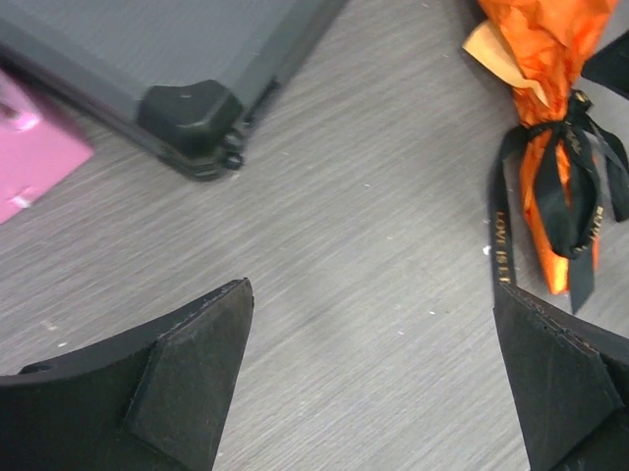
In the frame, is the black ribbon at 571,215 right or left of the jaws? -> right
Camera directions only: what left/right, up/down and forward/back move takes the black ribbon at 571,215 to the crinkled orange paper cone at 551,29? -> 17mm to the left, 164mm up, 1mm back
